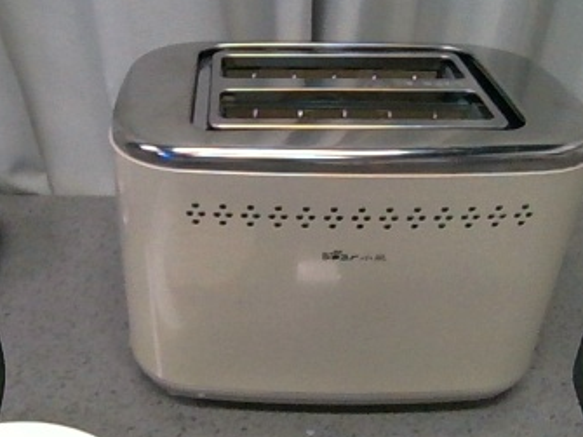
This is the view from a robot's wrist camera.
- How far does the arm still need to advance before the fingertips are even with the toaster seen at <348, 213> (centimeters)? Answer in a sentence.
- In the pointing direction, the distance still to close between the jaws and the toaster seen at <348, 213> is 20.5 centimeters.
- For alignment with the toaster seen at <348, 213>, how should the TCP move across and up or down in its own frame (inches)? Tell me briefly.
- Move 2.1 inches to the right and 4.1 inches down.
